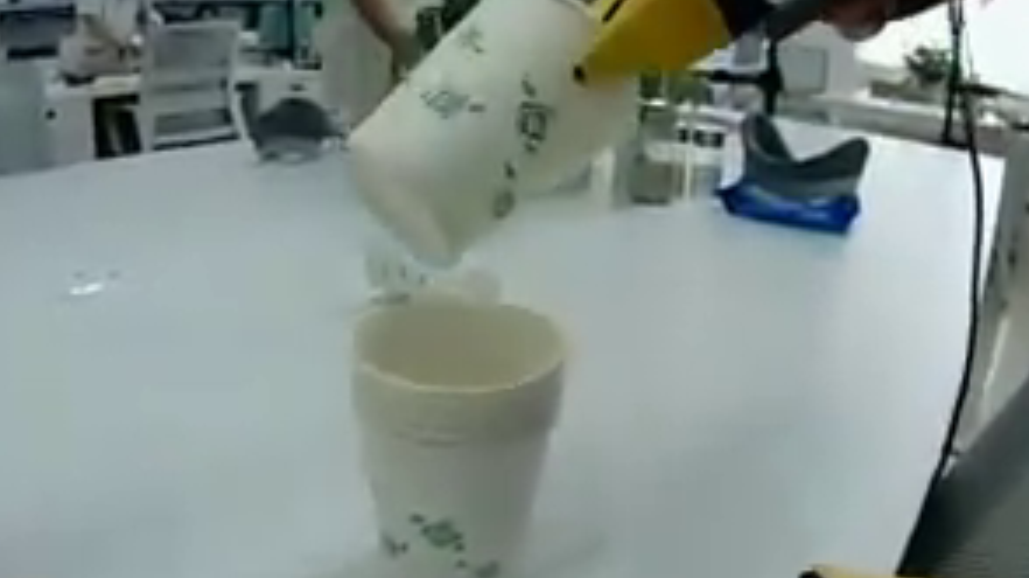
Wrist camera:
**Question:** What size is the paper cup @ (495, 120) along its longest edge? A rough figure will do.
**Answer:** Around 92 mm, longest side.

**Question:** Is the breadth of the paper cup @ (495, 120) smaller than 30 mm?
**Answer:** no

